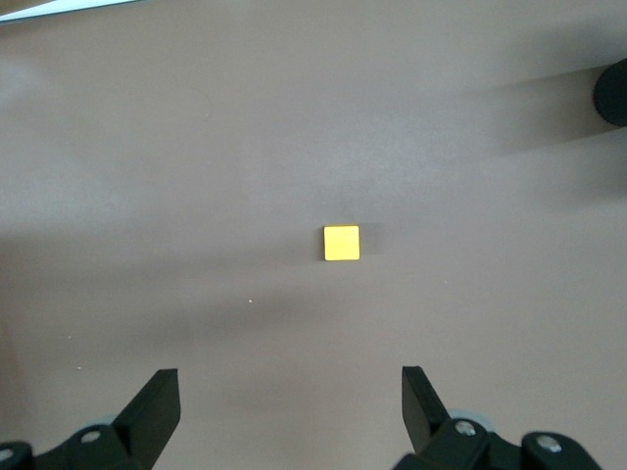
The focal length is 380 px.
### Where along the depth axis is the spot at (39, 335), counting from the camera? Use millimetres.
635mm

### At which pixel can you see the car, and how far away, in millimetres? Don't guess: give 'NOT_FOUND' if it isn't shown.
NOT_FOUND

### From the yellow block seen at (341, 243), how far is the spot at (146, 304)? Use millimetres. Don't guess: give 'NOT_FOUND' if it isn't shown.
338mm

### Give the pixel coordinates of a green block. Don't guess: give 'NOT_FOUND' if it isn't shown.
NOT_FOUND

